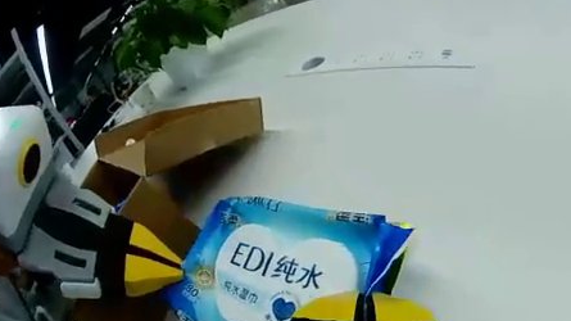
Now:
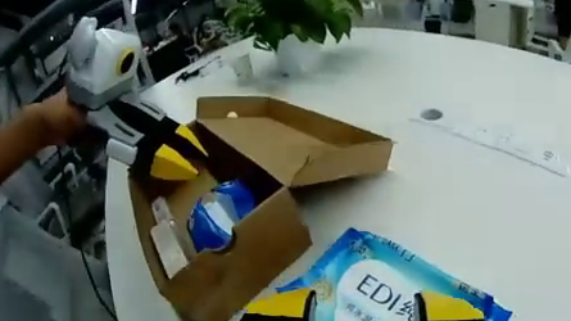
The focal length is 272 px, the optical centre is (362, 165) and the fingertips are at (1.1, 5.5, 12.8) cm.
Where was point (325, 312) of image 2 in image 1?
[211, 300]
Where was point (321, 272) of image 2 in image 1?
[199, 258]
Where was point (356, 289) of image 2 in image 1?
[230, 263]
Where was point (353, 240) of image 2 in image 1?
[222, 212]
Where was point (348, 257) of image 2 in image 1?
[223, 232]
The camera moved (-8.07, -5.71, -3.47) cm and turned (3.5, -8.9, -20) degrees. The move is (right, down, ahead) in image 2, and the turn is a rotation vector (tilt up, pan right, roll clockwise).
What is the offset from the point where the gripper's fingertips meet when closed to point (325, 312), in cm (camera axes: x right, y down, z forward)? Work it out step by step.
In image 1: (211, 300)
Lens distortion: too large to triangulate
Depth ≈ 20.0 cm
Right of the camera ≈ -3.1 cm
Down from the camera ≈ 12.1 cm
Offset = (right, down, depth) - fingertips = (-3.1, 12.1, 20.0) - (1.1, 5.5, 12.8) = (-4.2, 6.6, 7.2) cm
Would closing now pinch that exact spot? no
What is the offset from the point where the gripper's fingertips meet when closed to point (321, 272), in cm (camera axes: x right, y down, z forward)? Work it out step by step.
In image 1: (199, 258)
Lens distortion: too large to triangulate
Depth ≈ 22.0 cm
Right of the camera ≈ -3.6 cm
Down from the camera ≈ 9.2 cm
Offset = (right, down, depth) - fingertips = (-3.6, 9.2, 22.0) - (1.1, 5.5, 12.8) = (-4.7, 3.7, 9.2) cm
Would closing now pinch that exact spot? no
